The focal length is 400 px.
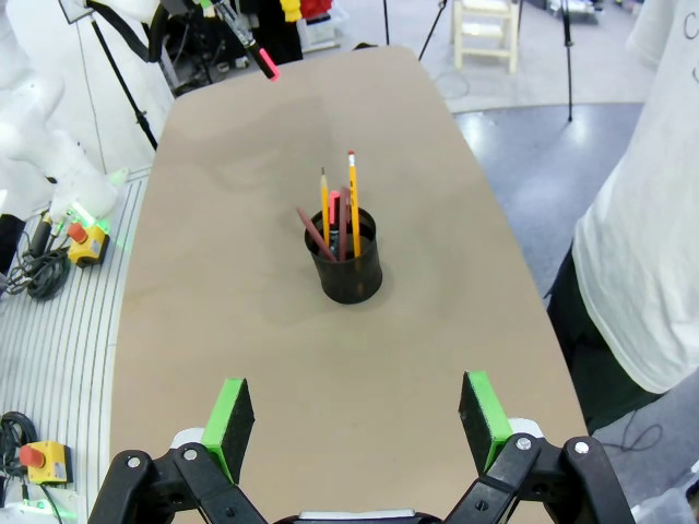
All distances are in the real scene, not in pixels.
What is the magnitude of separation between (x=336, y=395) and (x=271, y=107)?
1.992ft

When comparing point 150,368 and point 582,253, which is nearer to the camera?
point 150,368

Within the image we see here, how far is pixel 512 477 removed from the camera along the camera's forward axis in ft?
0.283

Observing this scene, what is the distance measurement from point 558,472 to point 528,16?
12.998 ft

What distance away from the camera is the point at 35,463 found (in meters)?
0.467

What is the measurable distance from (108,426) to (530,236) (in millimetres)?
1668

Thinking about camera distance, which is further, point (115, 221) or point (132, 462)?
point (115, 221)

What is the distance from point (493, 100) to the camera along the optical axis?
215.5 cm

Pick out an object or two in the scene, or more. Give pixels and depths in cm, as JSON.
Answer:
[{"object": "holder", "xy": [352, 273], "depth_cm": 45.4}]

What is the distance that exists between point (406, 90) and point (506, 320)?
52.0 cm

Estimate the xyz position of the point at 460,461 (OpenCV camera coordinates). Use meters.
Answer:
(0.119, 0.204, 0.384)

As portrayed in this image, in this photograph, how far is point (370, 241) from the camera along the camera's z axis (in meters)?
0.468

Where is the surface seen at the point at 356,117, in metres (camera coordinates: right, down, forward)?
(0.013, -0.293, 0.709)

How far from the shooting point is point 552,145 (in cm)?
189.9

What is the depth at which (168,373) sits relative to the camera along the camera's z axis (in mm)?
484

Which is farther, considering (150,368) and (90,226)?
(90,226)

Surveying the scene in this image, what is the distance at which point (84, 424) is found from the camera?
589mm

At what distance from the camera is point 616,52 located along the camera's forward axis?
2.439m
